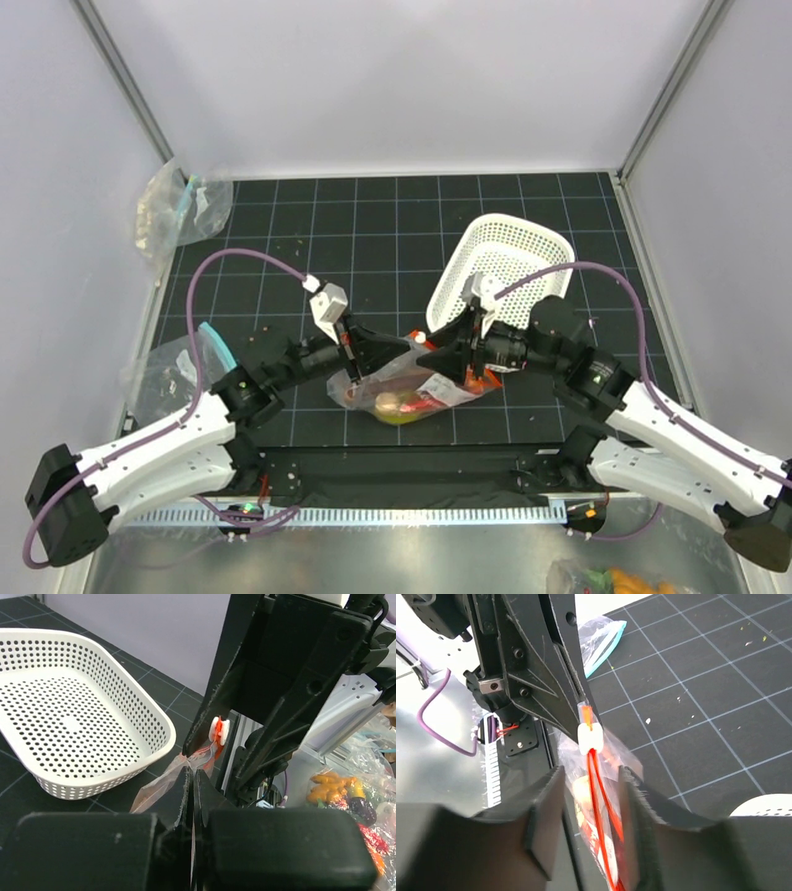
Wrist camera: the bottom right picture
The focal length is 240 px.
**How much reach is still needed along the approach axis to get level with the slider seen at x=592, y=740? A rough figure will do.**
roughly 1 centimetre

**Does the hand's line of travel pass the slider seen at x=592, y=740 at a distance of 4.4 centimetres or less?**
yes

